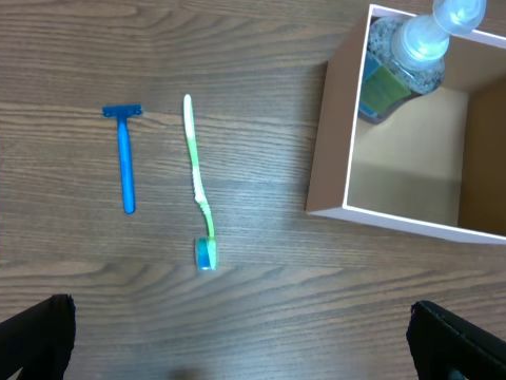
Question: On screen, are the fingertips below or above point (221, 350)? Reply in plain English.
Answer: In the image, the fingertips are above point (221, 350).

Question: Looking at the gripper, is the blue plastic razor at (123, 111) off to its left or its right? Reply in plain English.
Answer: Easy: left.

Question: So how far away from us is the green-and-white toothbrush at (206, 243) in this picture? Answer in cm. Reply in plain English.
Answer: It's roughly 35.3cm from the lens.

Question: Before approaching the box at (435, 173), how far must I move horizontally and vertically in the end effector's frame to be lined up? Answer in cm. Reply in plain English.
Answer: The in-plane displacement from the gripper axis to the box at (435, 173) amounts to 22.9cm to the right and 8.8cm down.

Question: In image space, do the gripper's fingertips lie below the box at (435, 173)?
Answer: Yes.

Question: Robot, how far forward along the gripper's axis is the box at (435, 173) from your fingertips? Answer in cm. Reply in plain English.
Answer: Approximately 30.3cm.

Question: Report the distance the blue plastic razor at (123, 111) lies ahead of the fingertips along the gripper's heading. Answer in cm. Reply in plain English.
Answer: 29.1cm along the approach axis.

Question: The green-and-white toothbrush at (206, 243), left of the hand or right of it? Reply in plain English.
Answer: From what I can see, left.

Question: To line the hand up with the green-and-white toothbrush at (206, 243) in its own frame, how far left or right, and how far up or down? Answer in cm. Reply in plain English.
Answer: The gripper should go 3.8cm to the left and 13.2cm down.

